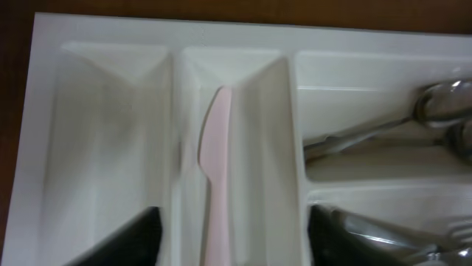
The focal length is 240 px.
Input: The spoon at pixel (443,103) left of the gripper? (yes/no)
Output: no
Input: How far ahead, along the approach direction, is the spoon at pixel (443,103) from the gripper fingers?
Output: 0.139 m
